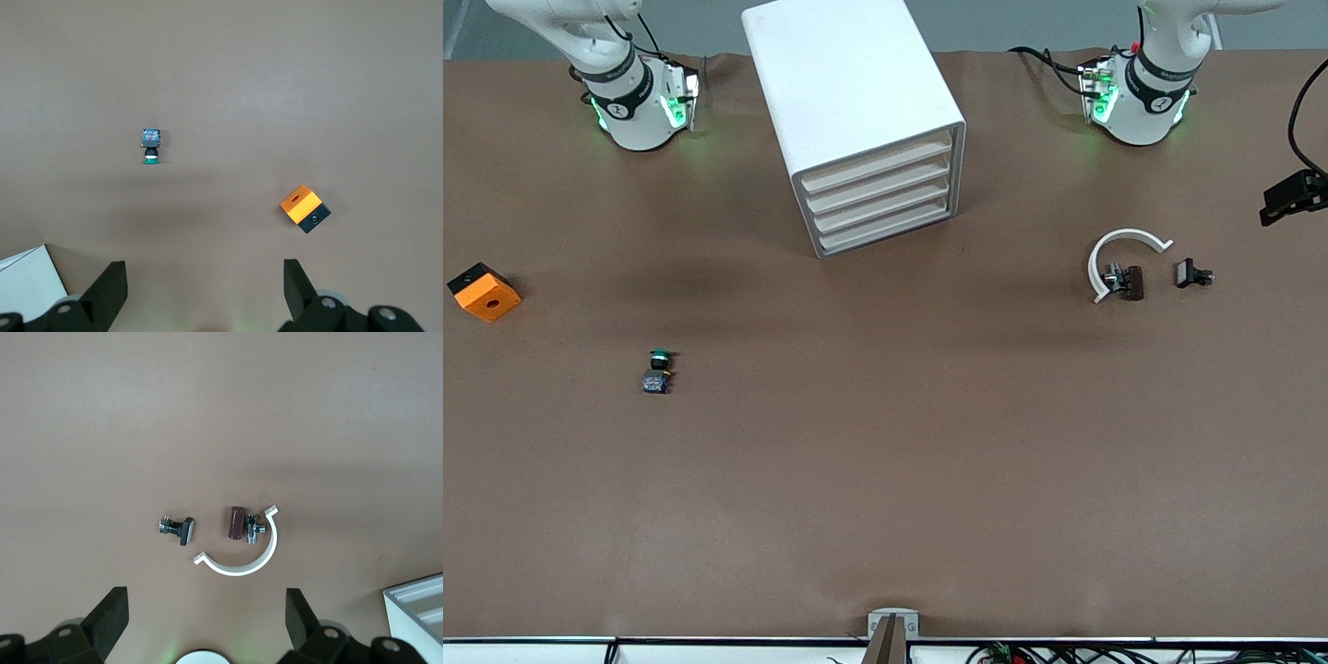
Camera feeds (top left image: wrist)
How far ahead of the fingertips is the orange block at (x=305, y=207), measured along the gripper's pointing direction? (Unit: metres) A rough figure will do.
Roughly 0.40 m ahead of the tips.

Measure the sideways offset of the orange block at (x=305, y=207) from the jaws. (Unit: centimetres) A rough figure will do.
Probably 19 cm to the right.

